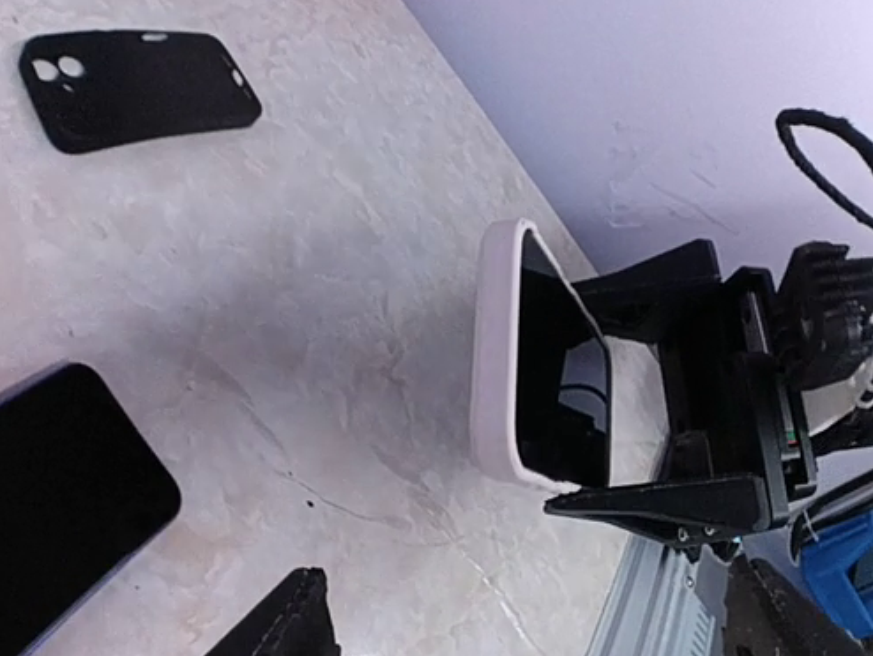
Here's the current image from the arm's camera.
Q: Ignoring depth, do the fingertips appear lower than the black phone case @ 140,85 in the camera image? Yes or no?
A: yes
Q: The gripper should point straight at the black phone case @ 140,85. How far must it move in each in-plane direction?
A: left: 20.8cm; up: 6.2cm
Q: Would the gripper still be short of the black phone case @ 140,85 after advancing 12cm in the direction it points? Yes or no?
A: yes
